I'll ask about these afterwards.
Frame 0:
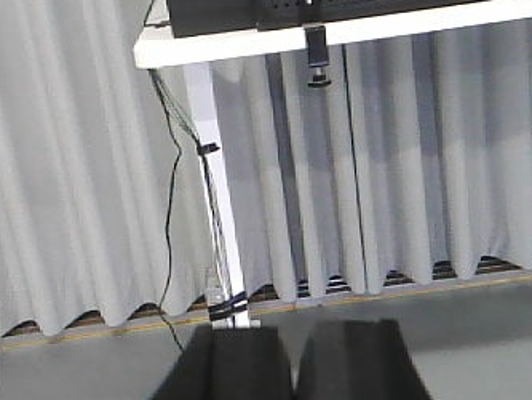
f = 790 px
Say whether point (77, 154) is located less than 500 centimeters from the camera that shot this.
yes
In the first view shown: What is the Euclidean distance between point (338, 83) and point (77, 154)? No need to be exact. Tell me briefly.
Approximately 64 centimeters.
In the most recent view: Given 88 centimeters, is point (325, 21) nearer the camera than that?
no
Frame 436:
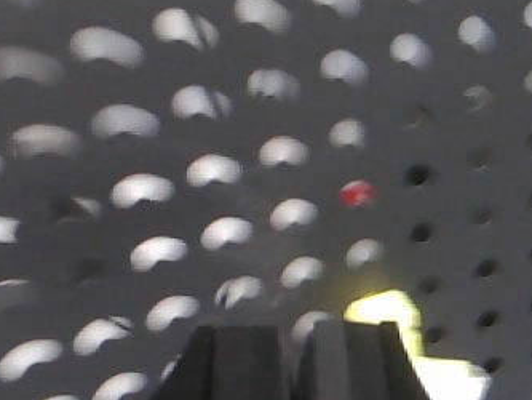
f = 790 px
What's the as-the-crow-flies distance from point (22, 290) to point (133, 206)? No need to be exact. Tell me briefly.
Around 3 centimeters, point to point.
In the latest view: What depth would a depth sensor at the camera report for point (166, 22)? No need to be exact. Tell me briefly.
Around 16 centimeters.
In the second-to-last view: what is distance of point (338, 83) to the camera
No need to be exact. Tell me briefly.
Approximately 184 centimeters.
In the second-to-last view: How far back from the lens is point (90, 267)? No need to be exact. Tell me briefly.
Around 204 centimeters.
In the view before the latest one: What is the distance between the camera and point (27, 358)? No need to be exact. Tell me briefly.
Estimated at 205 centimeters.
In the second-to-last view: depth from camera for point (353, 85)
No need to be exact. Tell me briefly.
It's about 185 centimeters away.
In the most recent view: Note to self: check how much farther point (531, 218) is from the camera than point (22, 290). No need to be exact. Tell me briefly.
Roughly 3 centimeters.
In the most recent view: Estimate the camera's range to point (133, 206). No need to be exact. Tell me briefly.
About 17 centimeters from the camera.
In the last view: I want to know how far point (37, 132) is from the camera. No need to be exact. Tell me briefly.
Point (37, 132) sits about 16 centimeters away.
